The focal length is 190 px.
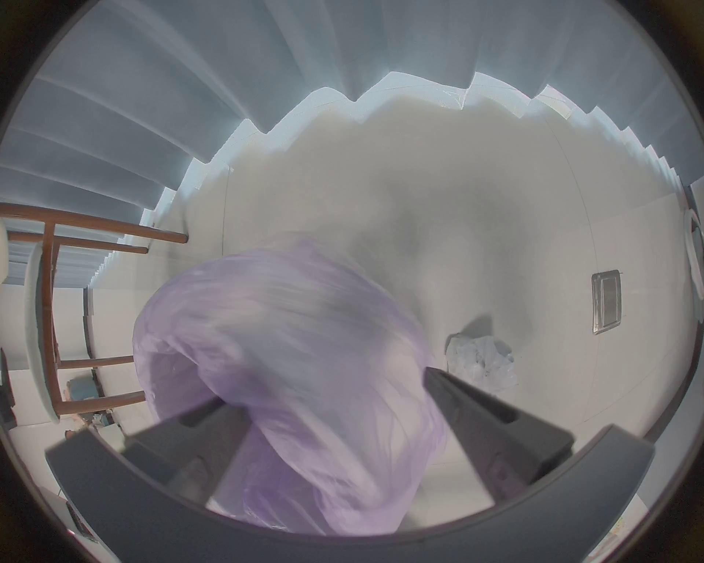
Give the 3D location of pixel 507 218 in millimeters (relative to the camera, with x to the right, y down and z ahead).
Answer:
(259, -104, 252)

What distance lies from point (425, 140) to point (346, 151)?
147 mm

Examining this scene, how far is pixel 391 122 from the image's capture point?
294 millimetres

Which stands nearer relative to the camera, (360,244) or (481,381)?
(481,381)

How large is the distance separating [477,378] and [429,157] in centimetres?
35.5

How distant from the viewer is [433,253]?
0.28m

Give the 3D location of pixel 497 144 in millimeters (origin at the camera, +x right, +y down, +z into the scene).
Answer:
(274, -255, 252)

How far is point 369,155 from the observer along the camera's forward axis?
30.3 centimetres

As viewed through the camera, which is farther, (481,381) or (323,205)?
(323,205)

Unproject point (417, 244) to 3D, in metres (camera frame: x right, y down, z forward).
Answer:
(0.105, -0.058, 0.288)

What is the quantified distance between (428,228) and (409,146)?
0.16 metres

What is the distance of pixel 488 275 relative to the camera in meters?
0.26

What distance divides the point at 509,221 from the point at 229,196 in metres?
0.57

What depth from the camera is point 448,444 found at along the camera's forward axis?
0.25m

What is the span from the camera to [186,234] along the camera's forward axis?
42.1 centimetres

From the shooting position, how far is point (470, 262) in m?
0.27

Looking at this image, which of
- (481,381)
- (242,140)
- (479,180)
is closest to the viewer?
(481,381)

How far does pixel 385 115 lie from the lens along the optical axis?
0.30m

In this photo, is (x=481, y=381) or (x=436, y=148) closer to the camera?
(x=481, y=381)

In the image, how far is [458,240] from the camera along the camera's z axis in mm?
273

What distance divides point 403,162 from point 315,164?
16.5 centimetres

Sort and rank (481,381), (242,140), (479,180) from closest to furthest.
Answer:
(481,381)
(479,180)
(242,140)

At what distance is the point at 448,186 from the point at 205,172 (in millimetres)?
614
